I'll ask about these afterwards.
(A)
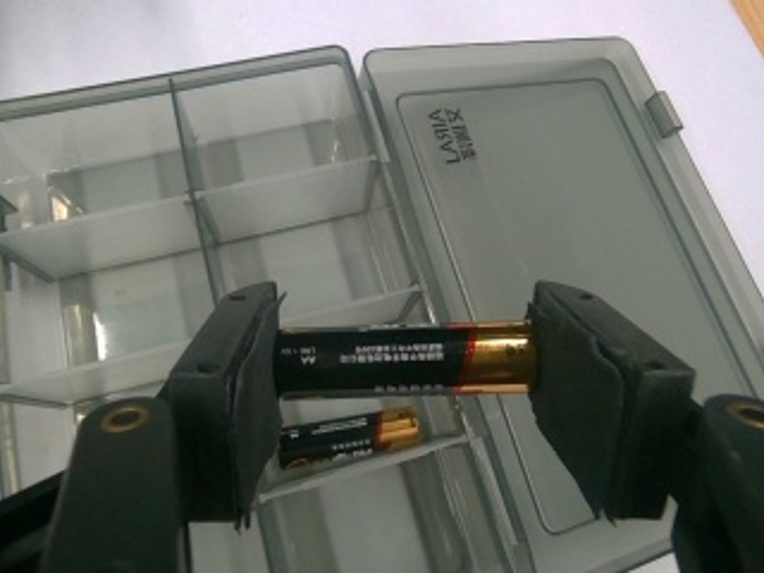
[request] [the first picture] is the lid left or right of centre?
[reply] right
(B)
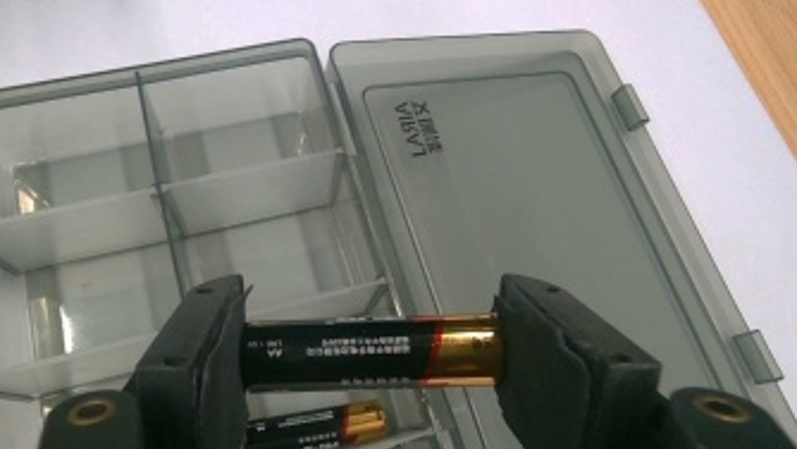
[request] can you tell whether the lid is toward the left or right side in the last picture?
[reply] right
